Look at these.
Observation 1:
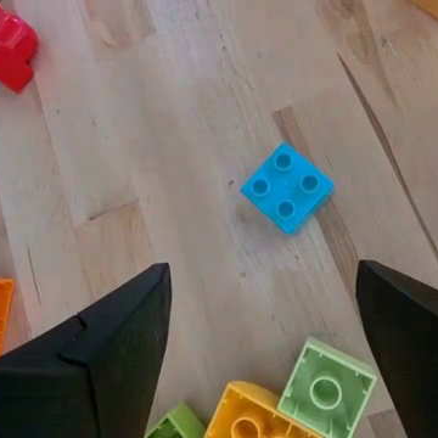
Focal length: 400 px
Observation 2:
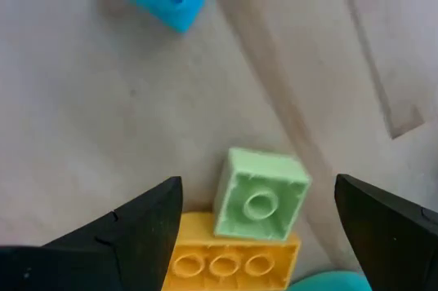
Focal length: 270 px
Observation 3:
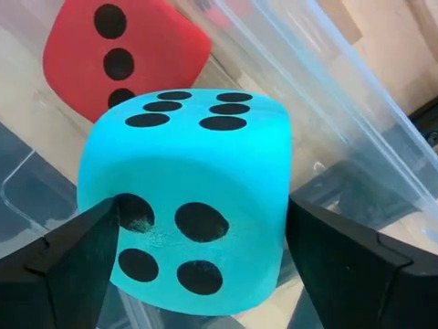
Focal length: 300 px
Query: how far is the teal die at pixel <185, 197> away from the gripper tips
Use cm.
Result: approximately 1.5 cm
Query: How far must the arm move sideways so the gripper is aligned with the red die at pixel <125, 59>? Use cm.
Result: left: 4.1 cm
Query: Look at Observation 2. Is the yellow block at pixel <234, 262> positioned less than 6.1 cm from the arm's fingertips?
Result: yes
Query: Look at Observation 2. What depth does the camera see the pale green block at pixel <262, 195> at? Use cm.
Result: approximately 11.0 cm
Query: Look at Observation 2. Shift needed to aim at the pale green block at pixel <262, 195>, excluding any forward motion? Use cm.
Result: left: 0.1 cm / down: 0.2 cm
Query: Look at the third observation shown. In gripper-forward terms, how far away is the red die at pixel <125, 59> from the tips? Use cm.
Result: approximately 8.0 cm
